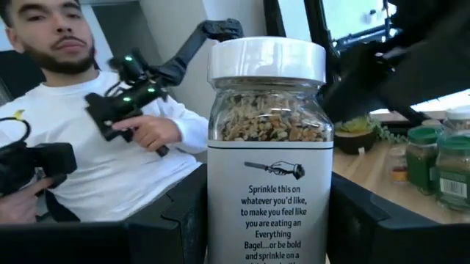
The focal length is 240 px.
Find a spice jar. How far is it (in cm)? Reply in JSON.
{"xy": [269, 152], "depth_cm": 7.0}
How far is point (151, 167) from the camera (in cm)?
65.3
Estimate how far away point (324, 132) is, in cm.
7.4
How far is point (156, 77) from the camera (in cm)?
52.3
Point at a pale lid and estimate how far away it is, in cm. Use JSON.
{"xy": [257, 56], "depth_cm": 6.9}
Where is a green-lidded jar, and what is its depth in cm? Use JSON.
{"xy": [423, 135], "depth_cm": 37.6}
